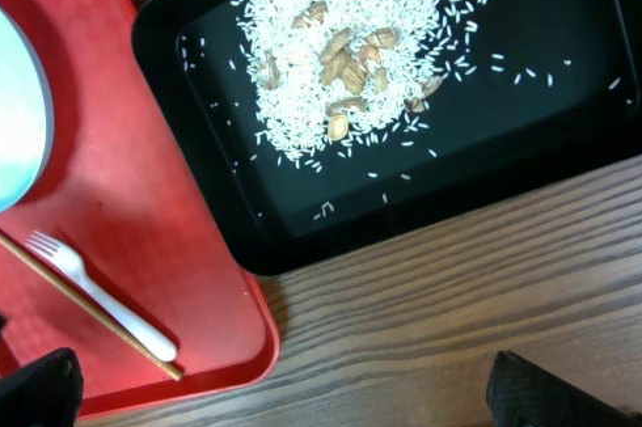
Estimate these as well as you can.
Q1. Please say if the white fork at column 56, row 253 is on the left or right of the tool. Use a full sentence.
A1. With respect to the fingers, the white fork is located on the left.

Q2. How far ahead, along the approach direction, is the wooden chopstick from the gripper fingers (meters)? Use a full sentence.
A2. Along the gripper's pointing direction, the wooden chopstick lies ahead of the fingertips by 0.252 m.

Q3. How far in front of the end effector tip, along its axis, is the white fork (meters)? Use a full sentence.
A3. To be level with the white fork, the gripper must still advance 0.241 m.

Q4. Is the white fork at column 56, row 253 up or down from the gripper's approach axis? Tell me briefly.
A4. Shift down.

